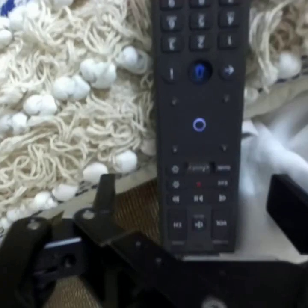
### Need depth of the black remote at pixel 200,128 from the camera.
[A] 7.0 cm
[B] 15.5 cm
B

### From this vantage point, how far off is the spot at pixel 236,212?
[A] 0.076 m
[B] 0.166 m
B

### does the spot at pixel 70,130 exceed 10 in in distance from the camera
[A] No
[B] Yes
A

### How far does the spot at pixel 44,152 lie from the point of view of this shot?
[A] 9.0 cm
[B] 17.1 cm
B

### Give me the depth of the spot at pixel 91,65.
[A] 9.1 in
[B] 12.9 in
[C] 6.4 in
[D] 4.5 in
C

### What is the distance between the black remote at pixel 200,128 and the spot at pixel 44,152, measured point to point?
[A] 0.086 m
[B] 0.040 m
A

